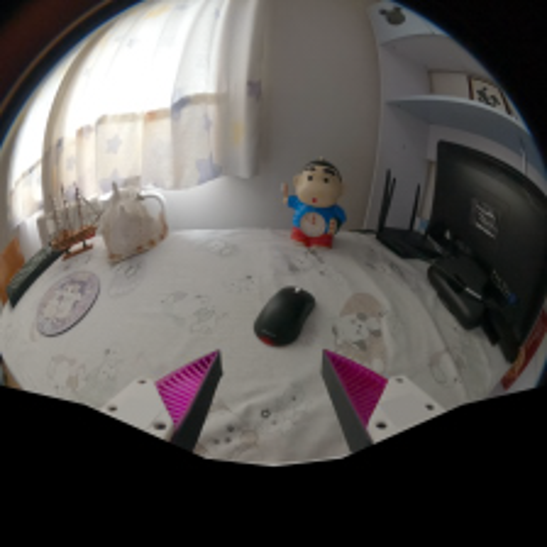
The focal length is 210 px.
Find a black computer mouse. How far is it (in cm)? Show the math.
Position in the image: (282, 321)
Endpoints: (264, 305), (300, 325)
Span in the image = √((300 - 264)² + (325 - 305)²) = 41 px
Physical span ≈ 6.3 cm
Distance from the camera = focal length × physical span / span in the image = 210 × 6.3 / 41 = 32.3 cm
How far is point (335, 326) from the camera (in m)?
0.33
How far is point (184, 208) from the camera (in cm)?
80.7
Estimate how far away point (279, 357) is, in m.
0.27
